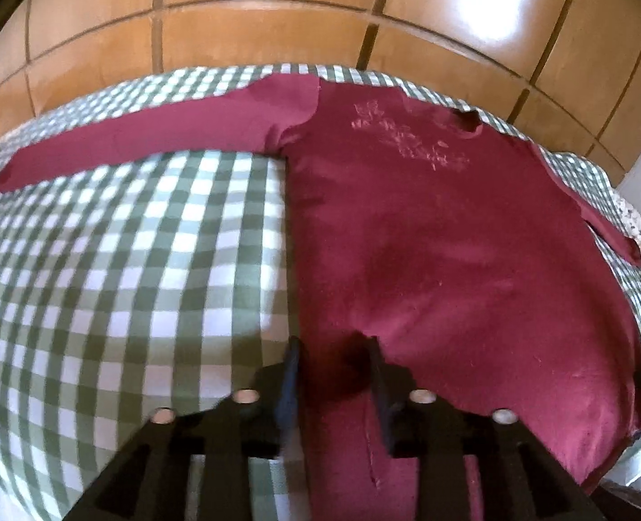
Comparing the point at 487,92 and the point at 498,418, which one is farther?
the point at 487,92

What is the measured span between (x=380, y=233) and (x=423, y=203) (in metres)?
0.06

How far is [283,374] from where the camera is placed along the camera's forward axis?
88mm

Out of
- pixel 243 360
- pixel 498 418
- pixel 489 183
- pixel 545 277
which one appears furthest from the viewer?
pixel 489 183

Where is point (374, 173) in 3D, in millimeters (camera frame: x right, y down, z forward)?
(42, -68, 207)

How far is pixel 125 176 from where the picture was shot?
0.18m

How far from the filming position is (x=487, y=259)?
6.85 inches

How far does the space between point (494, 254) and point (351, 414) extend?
0.16 m

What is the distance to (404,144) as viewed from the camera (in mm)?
245

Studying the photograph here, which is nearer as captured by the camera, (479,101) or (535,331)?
(535,331)

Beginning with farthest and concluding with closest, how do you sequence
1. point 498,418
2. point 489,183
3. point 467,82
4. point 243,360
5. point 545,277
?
point 467,82 → point 489,183 → point 545,277 → point 243,360 → point 498,418

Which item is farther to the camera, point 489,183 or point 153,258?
point 489,183

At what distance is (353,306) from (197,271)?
8.7 centimetres

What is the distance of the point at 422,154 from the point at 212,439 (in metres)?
0.27

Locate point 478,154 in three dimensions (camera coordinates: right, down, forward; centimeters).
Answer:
(18.0, -12.6, 26.8)

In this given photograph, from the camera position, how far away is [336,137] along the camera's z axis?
231 millimetres

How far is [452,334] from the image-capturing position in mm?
135

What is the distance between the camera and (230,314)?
13.3 cm

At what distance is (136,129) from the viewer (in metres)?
0.20

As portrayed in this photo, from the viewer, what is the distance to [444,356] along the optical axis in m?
0.13

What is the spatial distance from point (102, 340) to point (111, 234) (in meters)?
0.08

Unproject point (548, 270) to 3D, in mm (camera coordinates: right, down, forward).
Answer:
(198, 5, 182)

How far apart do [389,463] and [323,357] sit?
5.7 centimetres
